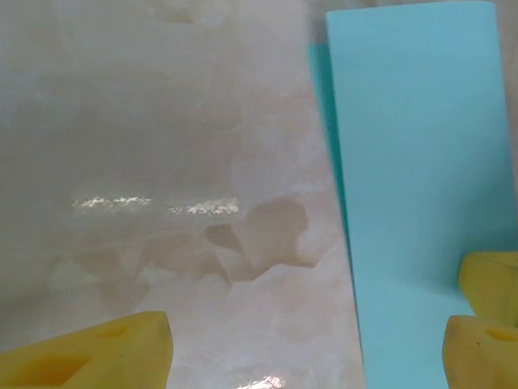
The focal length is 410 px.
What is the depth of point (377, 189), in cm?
16.1
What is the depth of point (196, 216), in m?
0.13
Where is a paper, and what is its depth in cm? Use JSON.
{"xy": [422, 152], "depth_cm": 16.0}
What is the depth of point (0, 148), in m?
0.10
